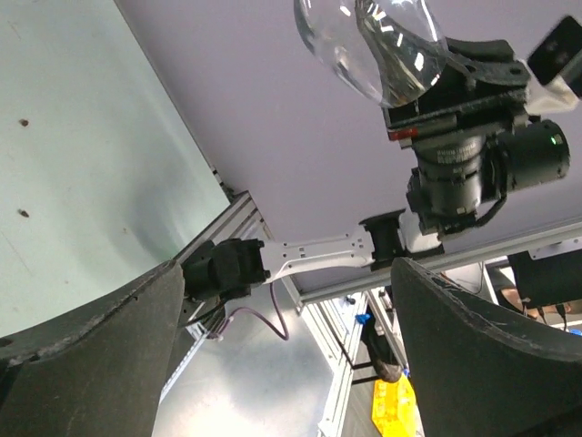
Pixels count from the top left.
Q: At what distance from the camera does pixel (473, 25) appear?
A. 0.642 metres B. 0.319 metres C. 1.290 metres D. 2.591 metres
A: A.
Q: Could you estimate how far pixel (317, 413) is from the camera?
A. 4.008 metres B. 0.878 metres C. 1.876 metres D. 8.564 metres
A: B.
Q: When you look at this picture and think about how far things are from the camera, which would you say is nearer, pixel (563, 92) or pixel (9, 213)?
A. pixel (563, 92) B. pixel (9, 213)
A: A.
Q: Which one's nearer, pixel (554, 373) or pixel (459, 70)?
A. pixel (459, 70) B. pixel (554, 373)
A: B.
